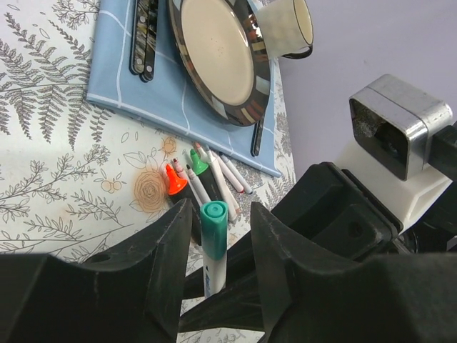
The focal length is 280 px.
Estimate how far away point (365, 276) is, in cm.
3.7
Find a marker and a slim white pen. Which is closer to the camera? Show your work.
Marker: at (213, 212), depth ≈ 11.9 cm
Slim white pen: at (196, 182), depth ≈ 30.9 cm
Depths: 11.9 < 30.9
Closer: marker
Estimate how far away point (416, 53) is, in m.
0.484
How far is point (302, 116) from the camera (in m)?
0.604
